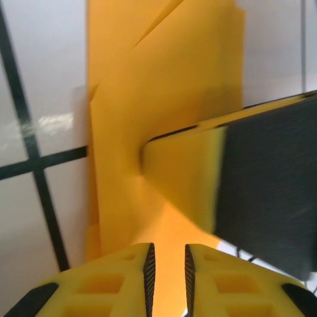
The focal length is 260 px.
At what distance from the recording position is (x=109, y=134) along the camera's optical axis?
0.100 m

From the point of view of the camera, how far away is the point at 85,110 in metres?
0.093

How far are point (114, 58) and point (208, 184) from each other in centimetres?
5.8

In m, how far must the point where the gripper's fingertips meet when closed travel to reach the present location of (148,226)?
0.024

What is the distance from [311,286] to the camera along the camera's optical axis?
10.05 inches

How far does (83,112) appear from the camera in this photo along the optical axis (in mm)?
93

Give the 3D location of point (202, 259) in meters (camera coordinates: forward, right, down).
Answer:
(0.076, 0.013, 0.030)

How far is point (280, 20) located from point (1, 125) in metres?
0.176

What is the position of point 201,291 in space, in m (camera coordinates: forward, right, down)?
(0.061, 0.010, 0.031)

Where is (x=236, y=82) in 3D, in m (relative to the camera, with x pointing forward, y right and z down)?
(0.145, 0.044, -0.042)

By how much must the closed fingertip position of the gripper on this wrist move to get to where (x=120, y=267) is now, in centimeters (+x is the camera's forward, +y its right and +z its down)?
(-2.2, -1.5, -0.5)

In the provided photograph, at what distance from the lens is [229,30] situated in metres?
0.137

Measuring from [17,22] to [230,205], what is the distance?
0.275ft

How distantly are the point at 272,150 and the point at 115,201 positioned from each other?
0.061 m

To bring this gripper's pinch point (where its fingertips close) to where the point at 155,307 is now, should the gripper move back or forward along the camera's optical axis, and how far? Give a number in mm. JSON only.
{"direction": "forward", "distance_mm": 29}

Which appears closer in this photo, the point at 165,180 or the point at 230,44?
the point at 165,180

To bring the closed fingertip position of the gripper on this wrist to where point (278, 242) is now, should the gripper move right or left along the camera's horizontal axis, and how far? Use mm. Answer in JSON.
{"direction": "right", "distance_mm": 32}

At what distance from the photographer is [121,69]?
10.0cm

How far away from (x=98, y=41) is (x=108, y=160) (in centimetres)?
4.3

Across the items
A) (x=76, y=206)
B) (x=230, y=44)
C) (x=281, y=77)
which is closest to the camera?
(x=76, y=206)

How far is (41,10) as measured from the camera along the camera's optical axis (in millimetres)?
81

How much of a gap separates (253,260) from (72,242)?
0.422 ft

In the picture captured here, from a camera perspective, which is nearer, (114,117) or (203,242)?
(114,117)

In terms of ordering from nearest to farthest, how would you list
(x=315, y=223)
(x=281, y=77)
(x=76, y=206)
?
(x=315, y=223) < (x=76, y=206) < (x=281, y=77)

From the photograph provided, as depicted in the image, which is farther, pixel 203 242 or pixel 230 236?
pixel 203 242

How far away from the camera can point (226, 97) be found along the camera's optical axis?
14.0 centimetres

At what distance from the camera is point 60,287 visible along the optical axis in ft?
0.206
